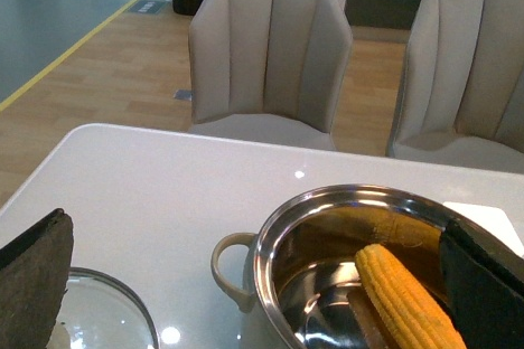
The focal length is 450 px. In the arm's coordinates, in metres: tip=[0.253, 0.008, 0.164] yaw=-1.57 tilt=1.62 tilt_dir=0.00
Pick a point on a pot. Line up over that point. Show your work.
Pot: at (329, 347)
Going straight down, the gripper lands: below the image
Gap right in the image ≈ 0.112 m
Gap up in the image ≈ 0.202 m
Image right, in the arm's axes = (cos(yaw), sin(yaw)) = (cos(-1.57), sin(-1.57)) = (0.001, -1.000)
Image up, in the arm's axes = (-sin(yaw), cos(yaw)) = (1.000, 0.001)
Move = gap right · image right + gap up · image up = 0.112 · (0.001, -1.000) + 0.202 · (1.000, 0.001) = (0.202, -0.112) m
New position = tip + move = (0.253, 0.008) + (0.202, -0.112) = (0.455, -0.104) m
Distance to move = √(0.202² + (-0.112)²) = 0.231 m
Lined up before the move (within 0.02 m)? 0.231 ≥ 0.02, so no
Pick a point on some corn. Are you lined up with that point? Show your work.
Corn: at (419, 324)
Going straight down, the gripper lands: below the image
Gap right in the image ≈ 0.173 m
Gap up in the image ≈ 0.177 m
Image right, in the arm's axes = (cos(yaw), sin(yaw)) = (cos(-1.57), sin(-1.57)) = (0.001, -1.000)
Image up, in the arm's axes = (-sin(yaw), cos(yaw)) = (1.000, 0.001)
Move = gap right · image right + gap up · image up = 0.173 · (0.001, -1.000) + 0.177 · (1.000, 0.001) = (0.177, -0.173) m
New position = tip + move = (0.253, 0.008) + (0.177, -0.173) = (0.430, -0.165) m
Distance to move = √(0.177² + (-0.173)²) = 0.248 m
Lined up (within 0.02 m)? 0.248 ≥ 0.02, so no
